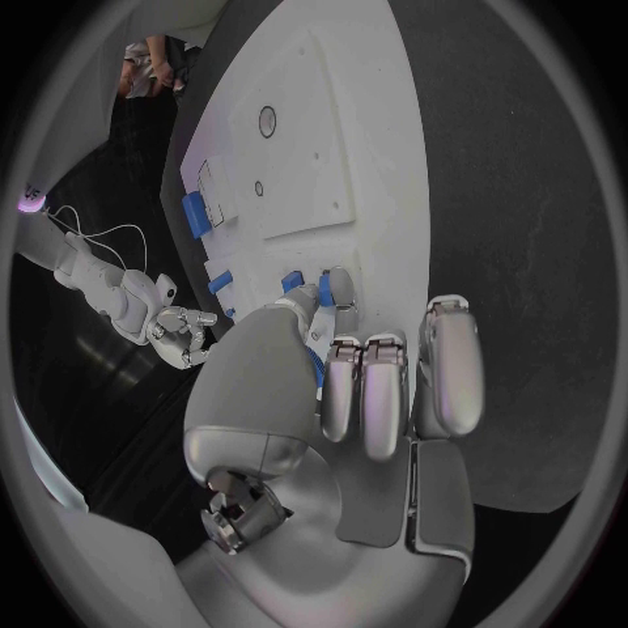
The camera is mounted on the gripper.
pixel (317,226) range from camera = 126 mm
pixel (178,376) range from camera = 884 mm
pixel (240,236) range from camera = 210 mm
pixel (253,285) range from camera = 241 mm
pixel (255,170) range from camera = 138 mm
